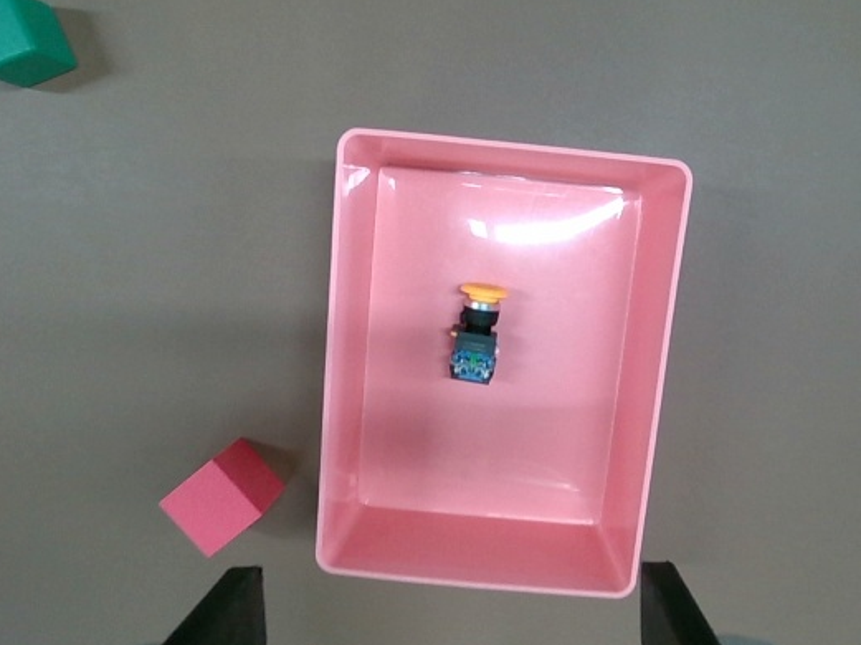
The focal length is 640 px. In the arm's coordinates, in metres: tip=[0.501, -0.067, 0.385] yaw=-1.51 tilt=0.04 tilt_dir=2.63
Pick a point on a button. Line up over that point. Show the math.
Button: pixel (478, 329)
Spot straight below the gripper: (485, 350)
Gap right in the picture ~ -0.005 m
Gap up in the picture ~ 0.016 m
Picture right, in the arm's axes = (cos(yaw), sin(yaw)) = (cos(-1.51), sin(-1.51)) = (0.061, -0.998)
Picture up, in the arm's axes = (-sin(yaw), cos(yaw)) = (0.998, 0.061)
Move = gap right * picture right + gap up * picture up = -0.005 * (0.061, -0.998) + 0.016 * (0.998, 0.061) = (0.016, 0.006) m
Goal = tip + move = (0.501, -0.067) + (0.016, 0.006) = (0.517, -0.061) m
Distance to move = sqrt(0.016**2 + 0.006**2) = 0.017 m
Lined up to begin with (within 0.02 m)? 0.017 < 0.02, so yes
